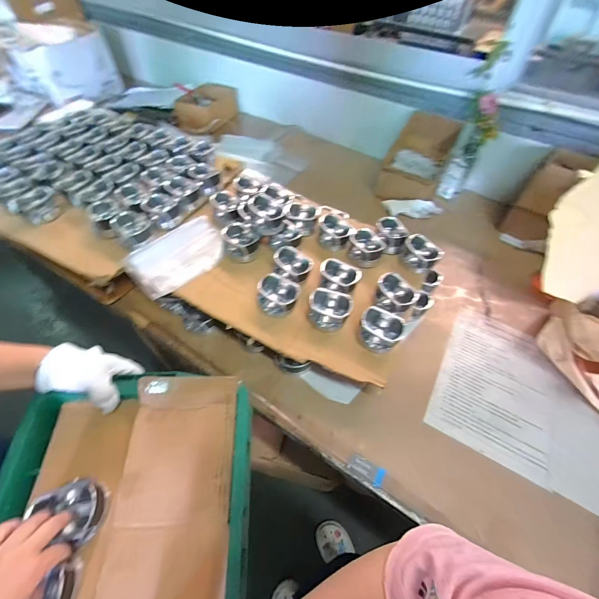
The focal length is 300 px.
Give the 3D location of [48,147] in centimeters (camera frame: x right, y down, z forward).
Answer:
(-65.7, -39.9, 78.9)

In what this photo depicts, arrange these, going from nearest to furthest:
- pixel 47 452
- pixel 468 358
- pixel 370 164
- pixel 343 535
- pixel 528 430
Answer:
1. pixel 47 452
2. pixel 528 430
3. pixel 468 358
4. pixel 370 164
5. pixel 343 535

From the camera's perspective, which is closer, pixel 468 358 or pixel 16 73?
pixel 468 358

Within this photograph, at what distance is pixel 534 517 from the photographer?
1.487 feet

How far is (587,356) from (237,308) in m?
0.617

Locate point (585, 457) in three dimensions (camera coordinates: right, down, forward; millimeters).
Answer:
(464, 256, 488)

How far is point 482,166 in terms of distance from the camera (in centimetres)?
81.4

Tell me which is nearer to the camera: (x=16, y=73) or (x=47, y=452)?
(x=47, y=452)

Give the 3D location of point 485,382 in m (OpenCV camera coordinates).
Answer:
(0.359, 0.160, 0.581)

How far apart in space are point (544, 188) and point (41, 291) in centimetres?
209.4

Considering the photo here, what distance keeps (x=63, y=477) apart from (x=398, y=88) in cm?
112.1

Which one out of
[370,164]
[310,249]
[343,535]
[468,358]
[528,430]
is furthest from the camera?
[343,535]

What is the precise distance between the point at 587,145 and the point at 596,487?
0.660m

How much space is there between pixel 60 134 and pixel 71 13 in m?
0.834

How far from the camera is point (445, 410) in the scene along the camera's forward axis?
540mm

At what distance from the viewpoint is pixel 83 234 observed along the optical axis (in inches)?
26.35

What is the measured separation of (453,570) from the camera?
21.3 centimetres

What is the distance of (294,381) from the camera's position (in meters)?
0.567

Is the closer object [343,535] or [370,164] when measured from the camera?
[370,164]

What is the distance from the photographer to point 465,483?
0.461 m

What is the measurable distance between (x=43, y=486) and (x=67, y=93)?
1.284 metres

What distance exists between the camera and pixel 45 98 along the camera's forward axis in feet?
3.510

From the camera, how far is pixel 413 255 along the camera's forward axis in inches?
24.72
